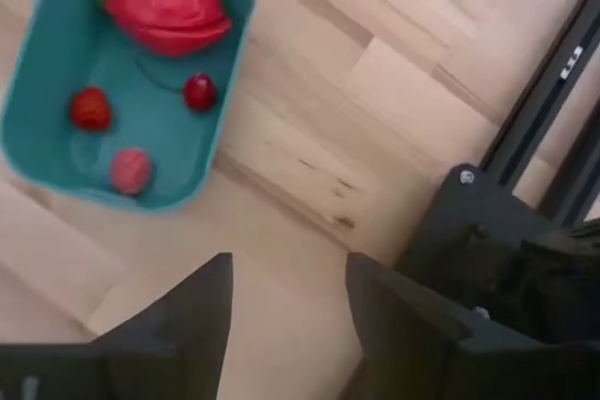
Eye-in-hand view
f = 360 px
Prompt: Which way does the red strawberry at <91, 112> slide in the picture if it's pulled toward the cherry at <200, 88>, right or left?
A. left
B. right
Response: B

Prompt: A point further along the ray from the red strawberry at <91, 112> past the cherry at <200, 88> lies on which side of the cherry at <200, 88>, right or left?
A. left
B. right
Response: B

